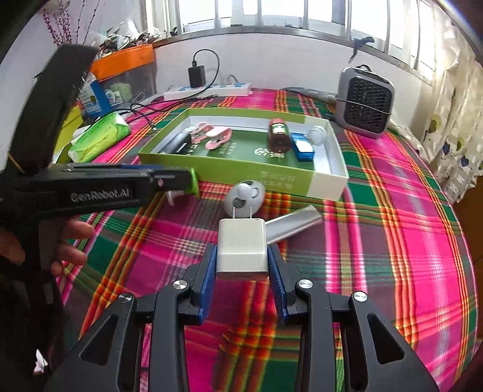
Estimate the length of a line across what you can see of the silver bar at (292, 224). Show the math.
True size ≈ 1.9 cm
Edges: (288, 213), (296, 233)
Apparent size = √((296 - 288)² + (233 - 213)²) = 22 px
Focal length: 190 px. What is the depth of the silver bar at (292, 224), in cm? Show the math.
Depth = focal length × true size / apparent size = 190 × 1.9 / 22 = 16.4 cm
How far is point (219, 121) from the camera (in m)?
0.296
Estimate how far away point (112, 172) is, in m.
0.080
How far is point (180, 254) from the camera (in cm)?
15.0
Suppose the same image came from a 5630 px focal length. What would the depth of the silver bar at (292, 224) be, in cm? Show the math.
Depth = focal length × true size / apparent size = 5630 × 1.9 / 22 = 486.2 cm
